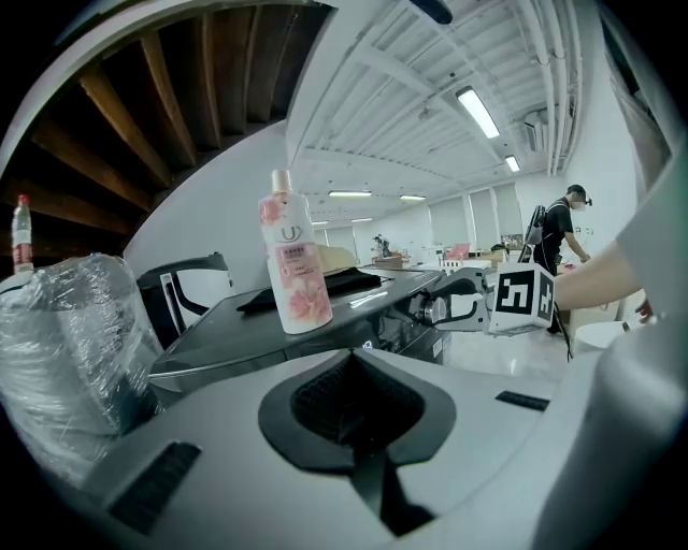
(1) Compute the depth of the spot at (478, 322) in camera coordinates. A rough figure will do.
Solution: 8 in
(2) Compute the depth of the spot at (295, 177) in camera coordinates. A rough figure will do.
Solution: 114 in
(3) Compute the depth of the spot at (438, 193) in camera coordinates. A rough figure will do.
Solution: 182 in
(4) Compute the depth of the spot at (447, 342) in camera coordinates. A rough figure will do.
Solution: 15 in
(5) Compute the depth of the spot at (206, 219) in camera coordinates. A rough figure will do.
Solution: 44 in
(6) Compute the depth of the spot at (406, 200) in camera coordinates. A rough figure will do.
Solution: 187 in
